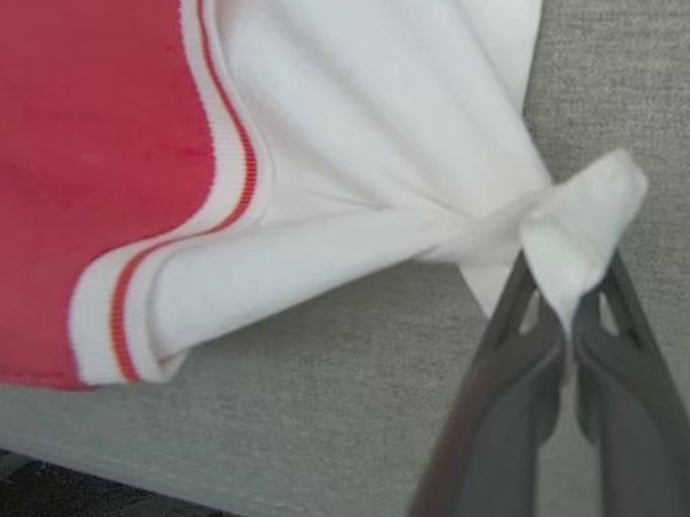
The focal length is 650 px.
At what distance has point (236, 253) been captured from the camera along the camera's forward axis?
0.150 m

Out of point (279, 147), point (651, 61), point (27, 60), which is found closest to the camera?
point (651, 61)

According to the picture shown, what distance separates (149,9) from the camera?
0.171 metres

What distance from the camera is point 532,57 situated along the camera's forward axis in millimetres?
136

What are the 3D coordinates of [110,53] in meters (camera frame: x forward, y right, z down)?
(0.179, -0.057, -0.052)

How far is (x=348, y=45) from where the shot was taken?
145 mm

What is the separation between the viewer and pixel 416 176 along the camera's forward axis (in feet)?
0.461

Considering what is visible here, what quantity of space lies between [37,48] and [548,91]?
0.435 feet

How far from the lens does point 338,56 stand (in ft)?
0.481

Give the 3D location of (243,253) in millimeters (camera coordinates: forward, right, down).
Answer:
(149, -20, -1)

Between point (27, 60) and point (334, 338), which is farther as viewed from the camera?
point (27, 60)

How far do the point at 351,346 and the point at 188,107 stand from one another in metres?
0.070

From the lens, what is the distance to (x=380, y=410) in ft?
0.549

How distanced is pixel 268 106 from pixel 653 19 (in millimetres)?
90

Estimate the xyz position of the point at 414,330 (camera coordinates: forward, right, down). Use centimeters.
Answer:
(15.9, 1.7, 1.7)

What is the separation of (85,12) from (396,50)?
0.086 m

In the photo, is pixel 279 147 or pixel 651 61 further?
pixel 279 147

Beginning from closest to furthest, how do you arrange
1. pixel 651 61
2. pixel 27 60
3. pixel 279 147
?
pixel 651 61, pixel 279 147, pixel 27 60

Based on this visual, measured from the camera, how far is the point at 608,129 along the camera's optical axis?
0.131 m

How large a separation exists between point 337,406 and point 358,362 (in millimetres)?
13

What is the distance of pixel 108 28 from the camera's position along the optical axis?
0.585ft
